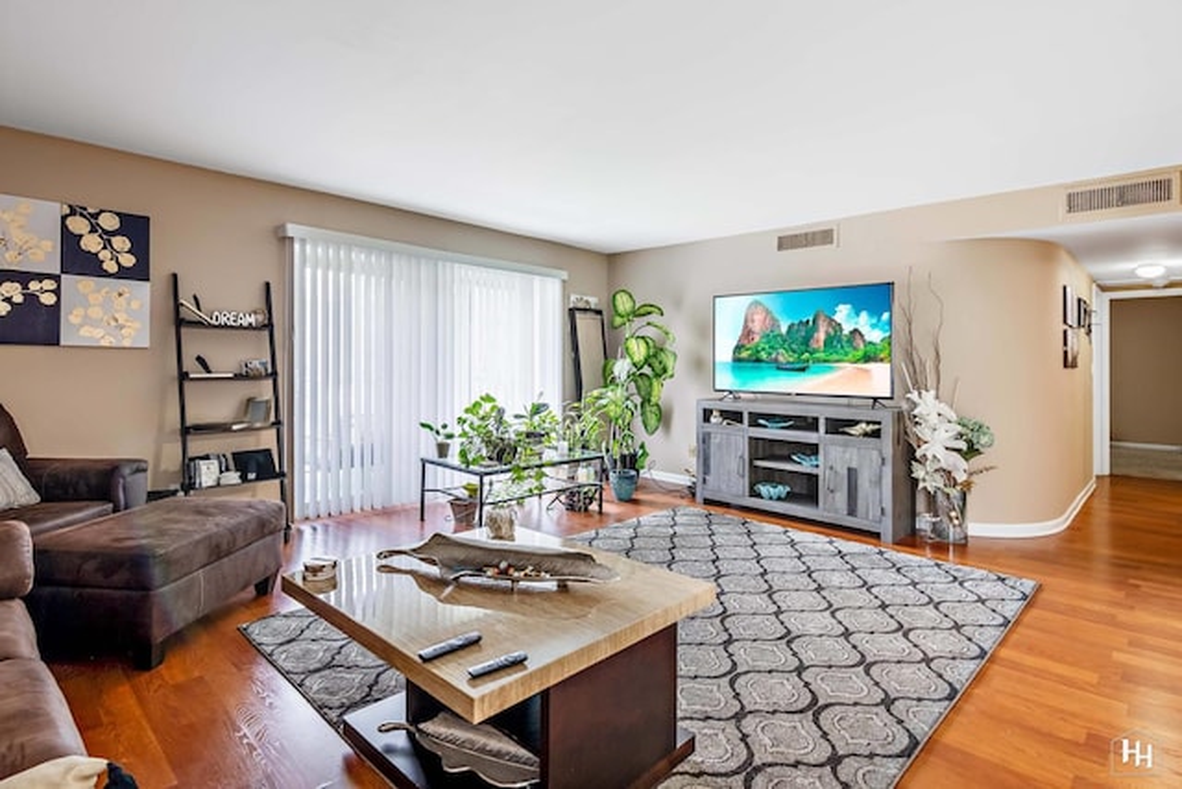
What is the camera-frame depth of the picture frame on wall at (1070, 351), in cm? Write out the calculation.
Edges: (1071, 327), (1070, 369)
Real size across the view ≈ 32.9 cm
Size in the image = sqrt((1071 - 1070)^2 + (369 - 327)^2) = 42 px
Focal length ≈ 630 px
Distance = focal length * real size / size in the image = 630 * 32.9 / 42 = 493.5 cm
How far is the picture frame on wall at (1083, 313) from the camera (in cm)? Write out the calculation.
Edges: (1084, 298), (1085, 334)
Real size across the view ≈ 32.0 cm
Size in the image = sqrt((1085 - 1084)^2 + (334 - 298)^2) = 36 px
Distance = focal length * real size / size in the image = 630 * 32.0 / 36 = 560.0 cm
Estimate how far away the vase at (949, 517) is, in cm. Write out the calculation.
Edges: (949, 490), (950, 544)
Real size across the view ≈ 36.9 cm
Size in the image = sqrt((950 - 949)^2 + (544 - 490)^2) = 54 px
Distance = focal length * real size / size in the image = 630 * 36.9 / 54 = 430.5 cm
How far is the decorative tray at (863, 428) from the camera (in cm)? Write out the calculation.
Edges: (840, 429), (881, 429)
Real size across the view ≈ 29.3 cm
Size in the image = 881 - 840 = 41 px
Distance = focal length * real size / size in the image = 630 * 29.3 / 41 = 450.2 cm
